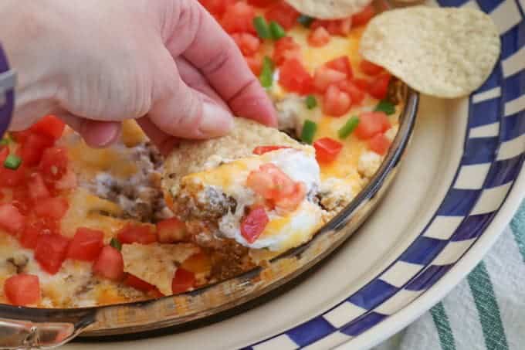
Prompt: Estimate the distance that separates the spot at (413,8) and the tortilla chip near (221,150).
Response: 139 millimeters.

Prompt: The spot at (344,127) closer than the spot at (150,81)? Reply YES or NO.
Response: NO.

Prompt: Of the tortilla chip near (221,150) and the spot at (42,41), which has the smaller depth?
Response: The spot at (42,41).

Prompt: What's the distance from my viewpoint to the diced tomato near (270,182)?
Response: 411 millimeters.

Prompt: How much distance lies between the diced tomato near (270,182) and the spot at (344,127), point to point?
Response: 85 millimeters.

Prompt: Estimate depth: the spot at (413,8).
Response: 524 millimeters.

